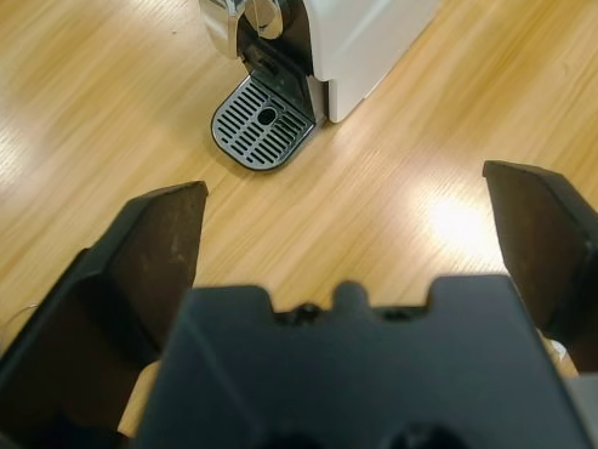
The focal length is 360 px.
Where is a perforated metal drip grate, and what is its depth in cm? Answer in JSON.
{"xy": [257, 128], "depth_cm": 34.7}
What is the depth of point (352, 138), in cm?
37.3
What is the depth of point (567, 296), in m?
0.080
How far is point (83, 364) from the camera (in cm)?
7.0
